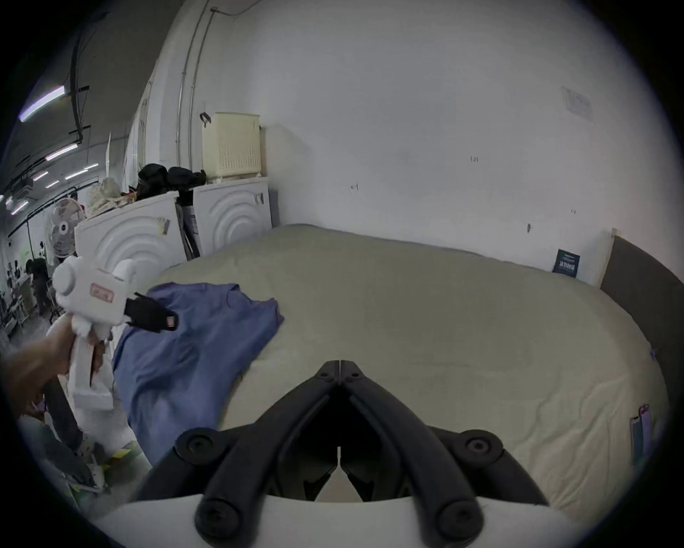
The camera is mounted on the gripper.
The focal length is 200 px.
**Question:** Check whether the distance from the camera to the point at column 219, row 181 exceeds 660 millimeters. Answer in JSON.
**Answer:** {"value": true}

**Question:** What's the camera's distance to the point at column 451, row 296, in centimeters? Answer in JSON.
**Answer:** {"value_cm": 50.0}

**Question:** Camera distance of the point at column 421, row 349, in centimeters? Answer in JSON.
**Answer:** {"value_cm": 33.8}

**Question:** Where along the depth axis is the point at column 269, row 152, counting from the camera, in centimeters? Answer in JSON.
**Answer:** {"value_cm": 126.0}

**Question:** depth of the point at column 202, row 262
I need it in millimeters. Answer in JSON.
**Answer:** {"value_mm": 728}

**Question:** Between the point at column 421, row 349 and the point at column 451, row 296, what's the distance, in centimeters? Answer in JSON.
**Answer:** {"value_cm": 23.7}

